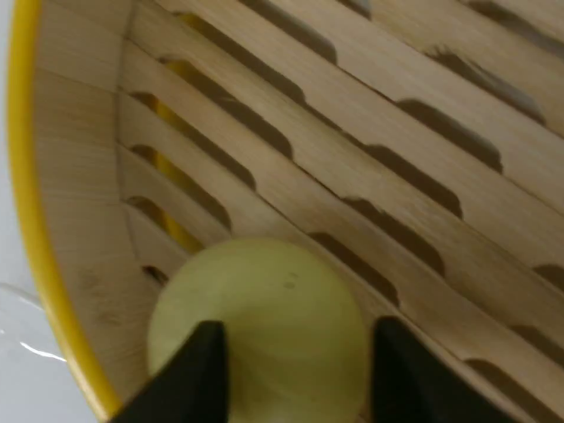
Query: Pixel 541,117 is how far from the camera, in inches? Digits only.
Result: 5.0
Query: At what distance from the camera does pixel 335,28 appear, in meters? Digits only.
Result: 0.147
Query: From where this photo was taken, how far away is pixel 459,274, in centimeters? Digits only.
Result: 13.5
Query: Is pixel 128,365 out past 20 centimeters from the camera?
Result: Nope
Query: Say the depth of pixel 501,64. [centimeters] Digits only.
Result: 13.1
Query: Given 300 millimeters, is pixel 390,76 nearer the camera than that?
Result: Yep
